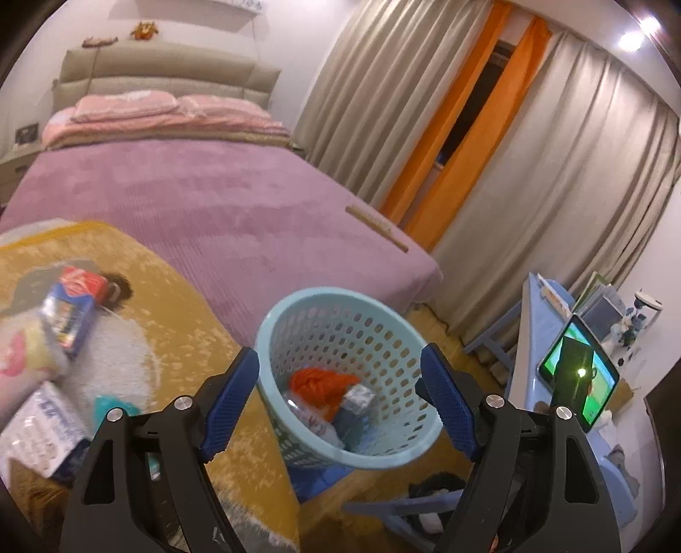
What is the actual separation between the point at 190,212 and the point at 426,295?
111.6cm

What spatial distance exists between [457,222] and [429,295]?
620 millimetres

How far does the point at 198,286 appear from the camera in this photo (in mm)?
493

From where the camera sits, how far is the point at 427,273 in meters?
1.13

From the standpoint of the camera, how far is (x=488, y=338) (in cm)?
157.5

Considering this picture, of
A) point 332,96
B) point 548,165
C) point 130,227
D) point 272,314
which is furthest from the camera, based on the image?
point 332,96

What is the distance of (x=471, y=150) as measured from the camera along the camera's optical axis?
1.41m

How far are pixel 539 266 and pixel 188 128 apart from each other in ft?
7.33

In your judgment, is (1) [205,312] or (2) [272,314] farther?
(2) [272,314]

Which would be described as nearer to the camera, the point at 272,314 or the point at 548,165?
the point at 272,314

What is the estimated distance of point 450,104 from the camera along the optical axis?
1402mm

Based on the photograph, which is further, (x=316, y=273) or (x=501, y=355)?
(x=501, y=355)

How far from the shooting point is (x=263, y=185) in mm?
1012

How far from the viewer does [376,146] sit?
1830mm

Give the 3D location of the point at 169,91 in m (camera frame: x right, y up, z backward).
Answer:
(-1.197, 1.334, -1.157)

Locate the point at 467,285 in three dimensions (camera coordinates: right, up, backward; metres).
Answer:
(0.857, -0.019, -1.638)

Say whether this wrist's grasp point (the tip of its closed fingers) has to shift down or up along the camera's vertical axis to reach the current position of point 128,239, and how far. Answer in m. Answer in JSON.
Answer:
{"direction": "up", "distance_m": 0.088}

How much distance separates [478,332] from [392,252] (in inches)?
42.11

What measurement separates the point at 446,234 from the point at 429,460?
1.37 m

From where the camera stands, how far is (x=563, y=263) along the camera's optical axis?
46.36 inches

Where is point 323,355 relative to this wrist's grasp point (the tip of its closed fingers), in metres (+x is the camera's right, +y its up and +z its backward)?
(-0.032, -0.100, -0.341)

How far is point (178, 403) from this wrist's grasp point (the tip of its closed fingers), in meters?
0.08

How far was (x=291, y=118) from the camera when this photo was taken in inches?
89.43

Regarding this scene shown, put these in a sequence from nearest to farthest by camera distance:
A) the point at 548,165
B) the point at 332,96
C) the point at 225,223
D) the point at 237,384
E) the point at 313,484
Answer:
the point at 237,384 < the point at 313,484 < the point at 225,223 < the point at 548,165 < the point at 332,96

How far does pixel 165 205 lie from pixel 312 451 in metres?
0.77

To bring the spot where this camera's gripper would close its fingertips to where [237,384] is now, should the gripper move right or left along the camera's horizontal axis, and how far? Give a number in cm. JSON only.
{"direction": "left", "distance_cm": 4.0}

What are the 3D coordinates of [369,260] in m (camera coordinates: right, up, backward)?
(0.099, 0.075, -0.897)
